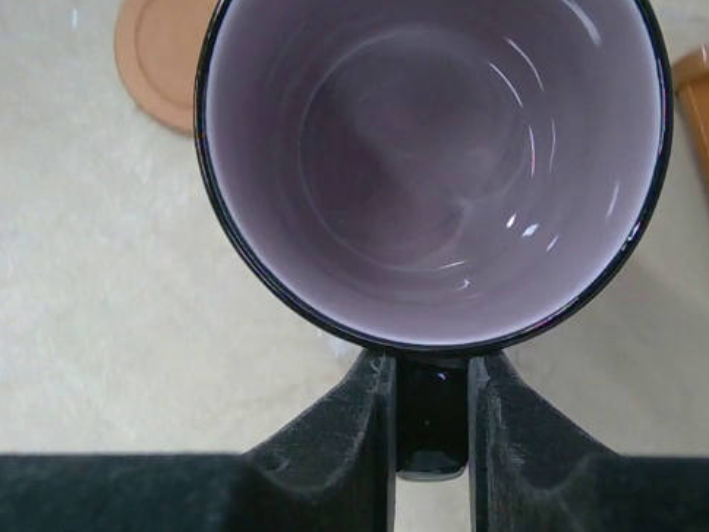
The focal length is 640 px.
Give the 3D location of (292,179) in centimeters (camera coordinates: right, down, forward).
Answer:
(-1.3, -1.9, 14.2)

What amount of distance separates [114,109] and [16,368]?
0.125 metres

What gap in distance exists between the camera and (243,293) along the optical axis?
299 millimetres

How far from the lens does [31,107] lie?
31.6 cm

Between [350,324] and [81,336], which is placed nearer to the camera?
[350,324]

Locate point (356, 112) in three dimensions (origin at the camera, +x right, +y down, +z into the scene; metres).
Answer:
(0.001, -0.036, 0.153)

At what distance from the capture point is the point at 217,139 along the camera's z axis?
119 mm

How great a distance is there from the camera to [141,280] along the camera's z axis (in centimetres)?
30.4

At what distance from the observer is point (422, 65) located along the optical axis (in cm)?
15.1

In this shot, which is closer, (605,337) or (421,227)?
(421,227)

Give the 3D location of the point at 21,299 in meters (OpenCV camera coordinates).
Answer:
(-0.148, 0.015, 0.307)

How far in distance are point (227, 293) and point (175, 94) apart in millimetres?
95

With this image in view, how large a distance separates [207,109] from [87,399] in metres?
0.221

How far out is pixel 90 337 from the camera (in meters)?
0.302

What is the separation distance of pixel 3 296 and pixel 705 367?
32.4 cm

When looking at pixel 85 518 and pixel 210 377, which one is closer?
pixel 85 518

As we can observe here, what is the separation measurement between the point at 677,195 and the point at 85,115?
281 mm

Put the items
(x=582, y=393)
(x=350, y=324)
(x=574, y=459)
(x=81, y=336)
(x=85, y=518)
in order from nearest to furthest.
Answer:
(x=85, y=518), (x=574, y=459), (x=350, y=324), (x=582, y=393), (x=81, y=336)

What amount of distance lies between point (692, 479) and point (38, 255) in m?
0.319

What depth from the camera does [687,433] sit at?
0.908 feet

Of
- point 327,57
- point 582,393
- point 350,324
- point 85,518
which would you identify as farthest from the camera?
point 582,393

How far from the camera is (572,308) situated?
11.3 cm

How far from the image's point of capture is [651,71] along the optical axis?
0.112 metres
